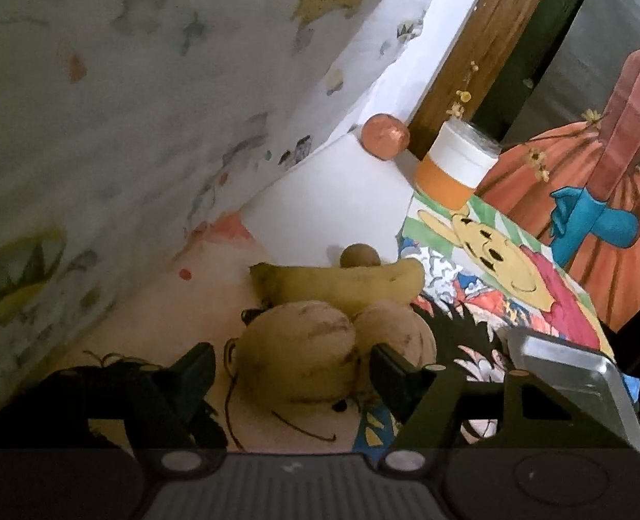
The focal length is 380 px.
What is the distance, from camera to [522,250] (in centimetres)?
49.8

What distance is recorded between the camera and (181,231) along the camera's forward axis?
0.14m

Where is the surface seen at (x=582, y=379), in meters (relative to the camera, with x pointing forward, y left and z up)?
(0.313, -0.276, -0.124)

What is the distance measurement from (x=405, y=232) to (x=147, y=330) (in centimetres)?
26.9

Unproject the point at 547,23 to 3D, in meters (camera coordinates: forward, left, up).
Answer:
(0.537, -0.453, 0.455)

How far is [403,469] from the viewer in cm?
5.8

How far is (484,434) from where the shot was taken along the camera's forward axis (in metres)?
0.21

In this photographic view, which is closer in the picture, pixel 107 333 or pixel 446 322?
pixel 107 333

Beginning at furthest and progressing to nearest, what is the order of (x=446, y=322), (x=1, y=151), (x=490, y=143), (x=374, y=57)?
(x=490, y=143) > (x=446, y=322) > (x=374, y=57) > (x=1, y=151)

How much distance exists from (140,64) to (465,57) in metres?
0.53

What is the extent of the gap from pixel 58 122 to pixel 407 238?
0.32 metres

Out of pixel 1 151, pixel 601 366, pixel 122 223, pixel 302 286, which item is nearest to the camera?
pixel 1 151

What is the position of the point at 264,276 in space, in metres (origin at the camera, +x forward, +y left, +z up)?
(0.211, 0.031, -0.009)

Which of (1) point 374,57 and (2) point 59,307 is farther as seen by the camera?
(1) point 374,57

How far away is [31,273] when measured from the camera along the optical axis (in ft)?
0.20

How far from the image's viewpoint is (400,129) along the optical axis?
47.3cm

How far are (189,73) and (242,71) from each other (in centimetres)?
2.6

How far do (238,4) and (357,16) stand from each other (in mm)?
104

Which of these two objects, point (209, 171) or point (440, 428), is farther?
point (209, 171)

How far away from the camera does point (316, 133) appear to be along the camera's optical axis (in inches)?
9.80

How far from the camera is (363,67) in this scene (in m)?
0.25

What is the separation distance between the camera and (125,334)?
15.0 cm

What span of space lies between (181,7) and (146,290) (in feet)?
0.45
